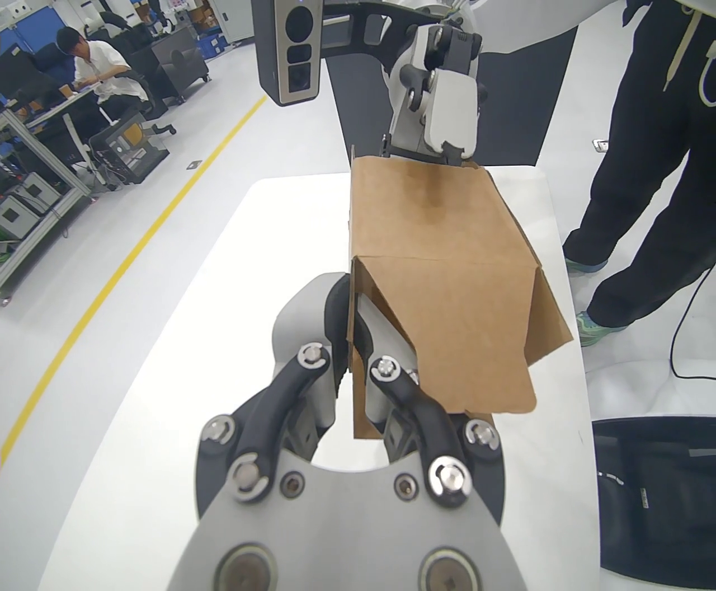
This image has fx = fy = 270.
### What's the depth to the surface at (567, 442)?
24.8cm, roughly.

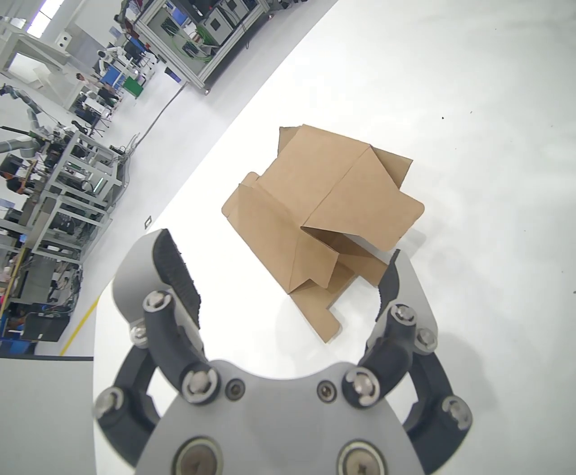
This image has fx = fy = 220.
### What's the depth to the surface at (83, 309)?
245.4cm, roughly.

